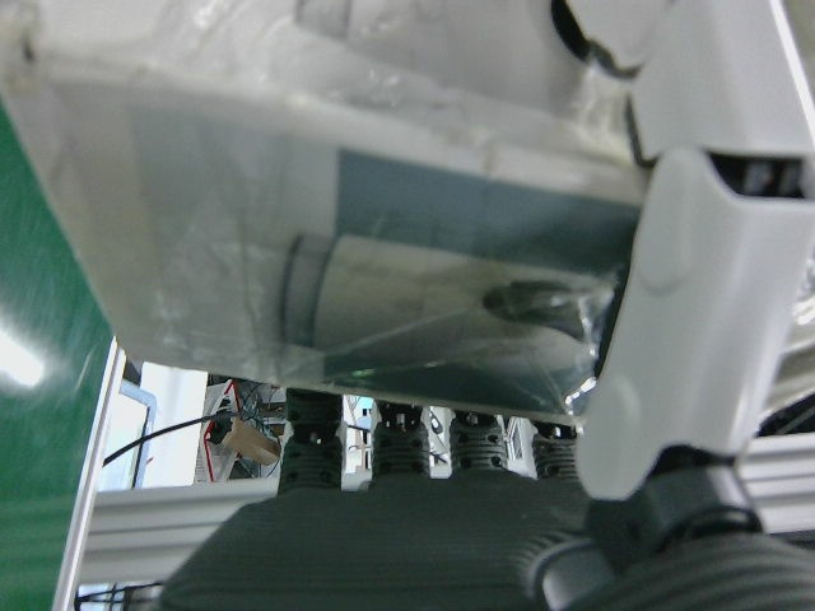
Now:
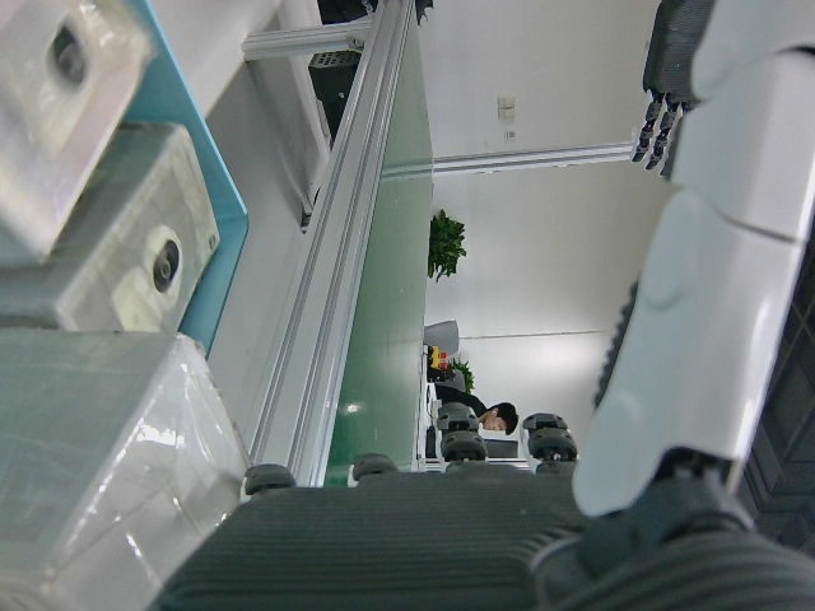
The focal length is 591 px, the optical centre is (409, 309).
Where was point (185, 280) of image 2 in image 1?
out of view
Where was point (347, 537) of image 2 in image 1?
on the gripper
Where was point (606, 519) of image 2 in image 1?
on the gripper
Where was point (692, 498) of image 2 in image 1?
on the gripper
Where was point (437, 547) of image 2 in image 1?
on the gripper
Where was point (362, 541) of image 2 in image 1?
on the gripper
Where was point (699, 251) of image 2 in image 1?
moved
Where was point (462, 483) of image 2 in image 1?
on the gripper
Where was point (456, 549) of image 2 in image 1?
on the gripper
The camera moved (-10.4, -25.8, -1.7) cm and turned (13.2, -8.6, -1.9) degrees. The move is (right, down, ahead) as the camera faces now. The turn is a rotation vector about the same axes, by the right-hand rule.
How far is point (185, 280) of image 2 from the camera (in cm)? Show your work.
Match in image 1: out of view, so can't triangulate
Depth ≈ 41.3 cm
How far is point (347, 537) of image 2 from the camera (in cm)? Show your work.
Match in image 1: it moves with the camera, so can't triangulate
Depth ≈ 8.8 cm
